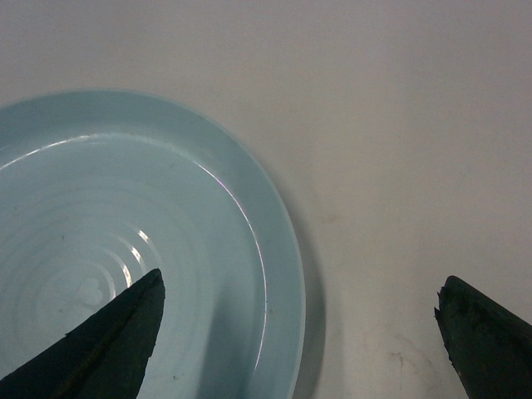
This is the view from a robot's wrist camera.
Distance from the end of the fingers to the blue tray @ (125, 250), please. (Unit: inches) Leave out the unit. 3.1
